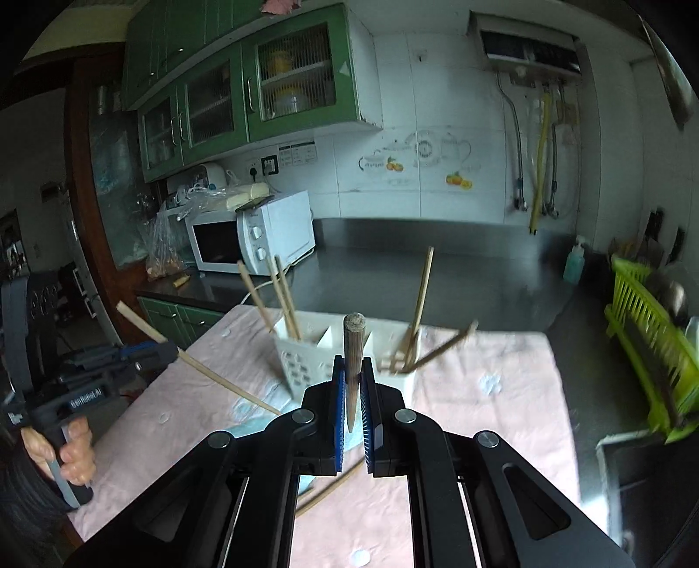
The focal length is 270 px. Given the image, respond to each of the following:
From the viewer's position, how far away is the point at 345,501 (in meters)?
0.262

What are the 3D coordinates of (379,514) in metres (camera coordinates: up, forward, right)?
(-0.259, 0.242, 0.037)

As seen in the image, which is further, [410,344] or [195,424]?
[195,424]

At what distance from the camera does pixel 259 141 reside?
0.719 metres

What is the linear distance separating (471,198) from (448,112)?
333mm

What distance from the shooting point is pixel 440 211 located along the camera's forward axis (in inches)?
37.04

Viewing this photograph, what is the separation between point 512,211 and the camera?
2.736 feet

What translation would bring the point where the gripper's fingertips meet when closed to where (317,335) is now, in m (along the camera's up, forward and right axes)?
(-0.019, 0.261, -0.046)

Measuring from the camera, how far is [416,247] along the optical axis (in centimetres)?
102.2

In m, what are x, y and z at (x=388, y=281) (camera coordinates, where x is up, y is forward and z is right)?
(0.048, 0.800, 0.120)

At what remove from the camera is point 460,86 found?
669 millimetres

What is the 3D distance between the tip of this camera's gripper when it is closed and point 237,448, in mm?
74

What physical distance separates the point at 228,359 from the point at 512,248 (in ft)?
3.296

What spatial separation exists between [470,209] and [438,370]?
2.324 ft

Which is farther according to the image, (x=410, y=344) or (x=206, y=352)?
(x=206, y=352)

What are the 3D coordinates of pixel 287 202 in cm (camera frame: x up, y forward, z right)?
(32.9, 88.0, -21.1)

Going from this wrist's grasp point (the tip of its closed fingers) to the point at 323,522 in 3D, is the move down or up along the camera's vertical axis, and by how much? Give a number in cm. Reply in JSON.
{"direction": "down", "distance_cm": 23.3}

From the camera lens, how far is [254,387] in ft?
1.468

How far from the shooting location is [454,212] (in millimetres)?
923

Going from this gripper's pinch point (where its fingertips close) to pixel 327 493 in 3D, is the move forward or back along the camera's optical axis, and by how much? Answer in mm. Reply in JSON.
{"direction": "forward", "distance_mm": 143}

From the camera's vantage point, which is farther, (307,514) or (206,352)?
(206,352)

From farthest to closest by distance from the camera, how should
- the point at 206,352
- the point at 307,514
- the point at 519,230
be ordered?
the point at 519,230 > the point at 206,352 > the point at 307,514

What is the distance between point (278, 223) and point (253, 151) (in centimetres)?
50.2

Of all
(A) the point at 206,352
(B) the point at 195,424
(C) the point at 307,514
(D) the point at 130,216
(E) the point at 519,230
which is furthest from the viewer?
(D) the point at 130,216

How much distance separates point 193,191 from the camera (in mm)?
847

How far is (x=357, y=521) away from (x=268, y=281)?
76.2cm

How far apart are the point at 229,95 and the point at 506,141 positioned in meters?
0.982
